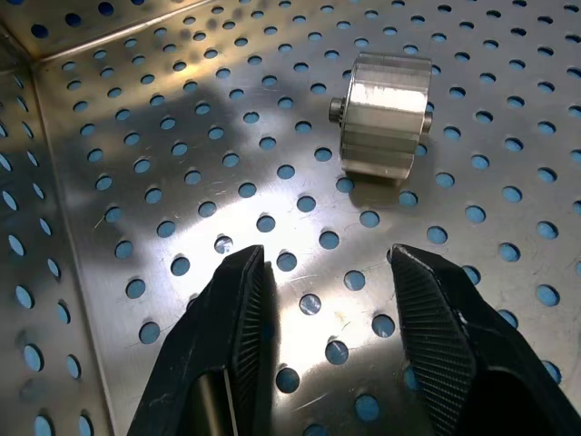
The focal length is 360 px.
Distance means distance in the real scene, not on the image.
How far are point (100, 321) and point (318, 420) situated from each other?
0.228 ft

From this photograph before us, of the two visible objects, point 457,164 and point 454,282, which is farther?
point 457,164

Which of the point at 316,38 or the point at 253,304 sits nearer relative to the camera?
the point at 253,304

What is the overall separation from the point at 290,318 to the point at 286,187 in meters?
0.05

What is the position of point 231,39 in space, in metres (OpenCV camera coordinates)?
(-0.025, -0.083, 0.167)

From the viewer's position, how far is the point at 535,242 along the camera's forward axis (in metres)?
0.11

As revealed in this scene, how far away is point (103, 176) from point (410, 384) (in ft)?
0.41

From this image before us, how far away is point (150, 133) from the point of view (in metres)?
0.14

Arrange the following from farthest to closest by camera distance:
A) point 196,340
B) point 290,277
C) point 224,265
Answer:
point 290,277 → point 224,265 → point 196,340

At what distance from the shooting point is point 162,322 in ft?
0.35

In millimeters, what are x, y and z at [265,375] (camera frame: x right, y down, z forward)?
(-5, 43, 96)

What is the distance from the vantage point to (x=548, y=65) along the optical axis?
14.6 centimetres

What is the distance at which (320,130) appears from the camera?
138mm

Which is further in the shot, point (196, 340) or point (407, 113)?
point (407, 113)

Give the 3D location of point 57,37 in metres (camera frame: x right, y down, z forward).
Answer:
(-0.105, -0.082, 0.164)

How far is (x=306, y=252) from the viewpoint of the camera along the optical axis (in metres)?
0.11

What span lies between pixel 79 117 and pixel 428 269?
149 mm

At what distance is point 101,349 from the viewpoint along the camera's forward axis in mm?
104

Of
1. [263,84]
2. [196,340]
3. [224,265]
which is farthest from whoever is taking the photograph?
[263,84]

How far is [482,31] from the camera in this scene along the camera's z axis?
15.8 centimetres

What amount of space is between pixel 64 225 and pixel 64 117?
5.4 cm

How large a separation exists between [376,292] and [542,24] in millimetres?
148

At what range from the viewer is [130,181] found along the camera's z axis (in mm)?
133
